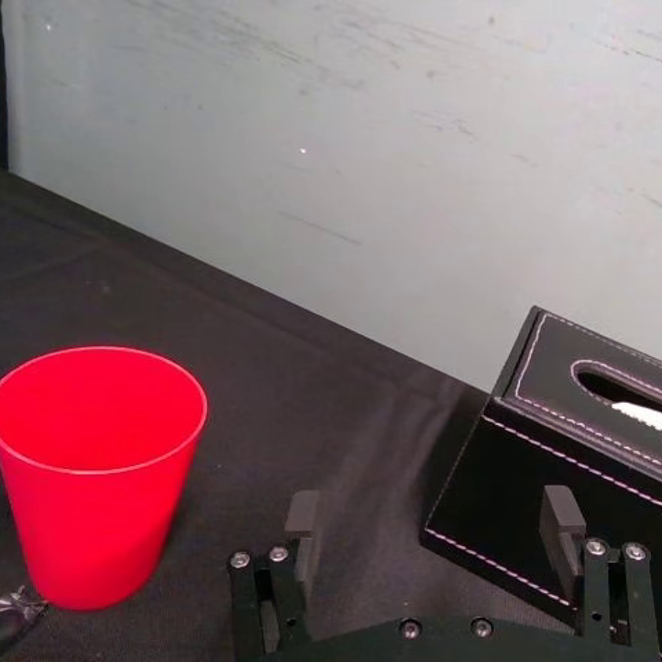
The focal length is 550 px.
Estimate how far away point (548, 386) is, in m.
0.25
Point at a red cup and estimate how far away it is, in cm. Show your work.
Location: (95, 426)
Endpoints: (79, 348), (144, 582)
Apparent size = √((144 - 79)² + (582 - 348)²) = 243 px
Physical size ≈ 9.3 cm
Distance = focal length × physical size / apparent size = 550 × 9.3 / 243 = 21.0 cm
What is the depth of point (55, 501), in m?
0.16
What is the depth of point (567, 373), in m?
0.27
